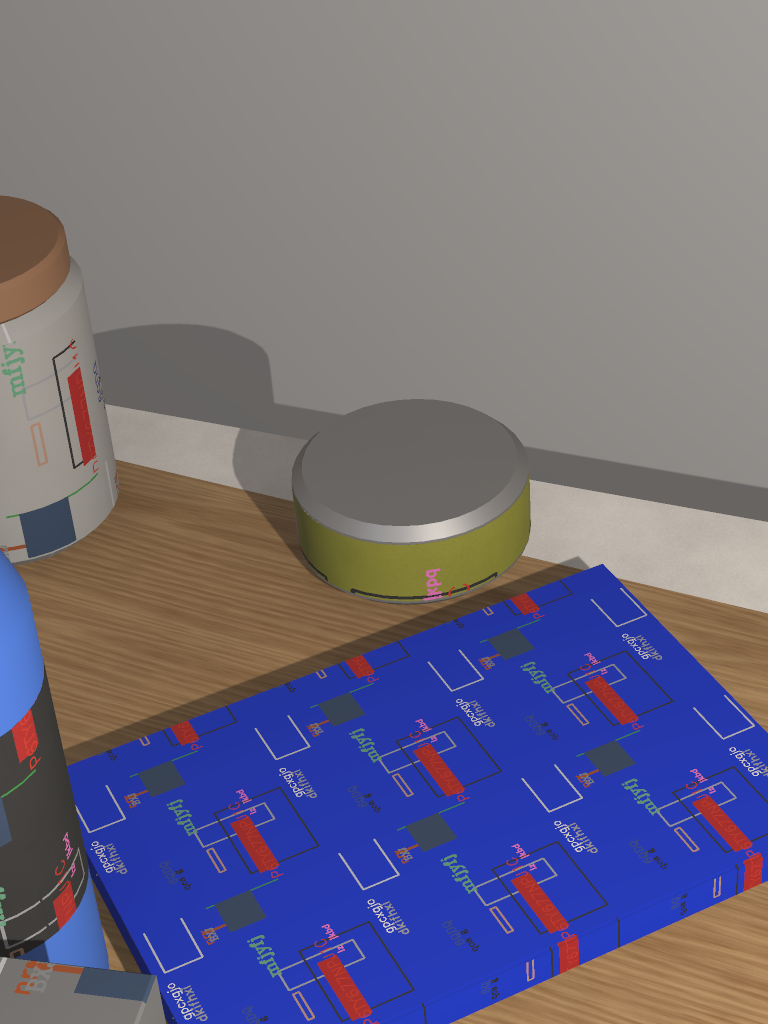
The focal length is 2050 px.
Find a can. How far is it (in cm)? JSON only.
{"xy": [412, 501], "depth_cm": 71.0}
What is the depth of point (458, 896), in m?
0.59
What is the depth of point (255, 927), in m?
0.59
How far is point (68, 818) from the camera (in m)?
0.55
